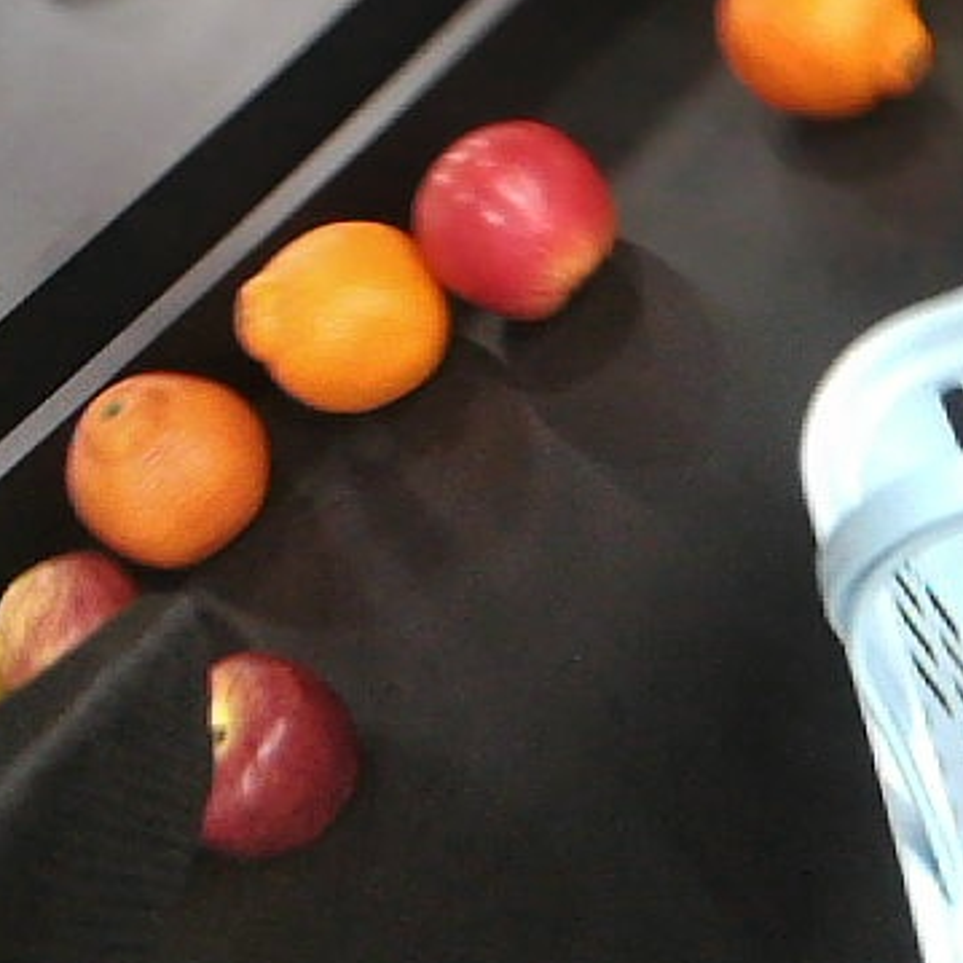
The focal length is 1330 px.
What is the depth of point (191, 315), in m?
0.67
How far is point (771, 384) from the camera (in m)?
0.58
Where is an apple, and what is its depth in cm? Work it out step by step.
Pixel: (285, 739)
Opposite edges: (278, 853), (288, 661)
Size in pixels = √((288 − 278)² + (853 − 661)²) = 192 px
Physical size ≈ 7.2 cm
Depth = focal length × physical size ÷ size in pixels = 1330 × 7.2 ÷ 192 = 49.9 cm
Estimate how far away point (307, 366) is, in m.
0.61
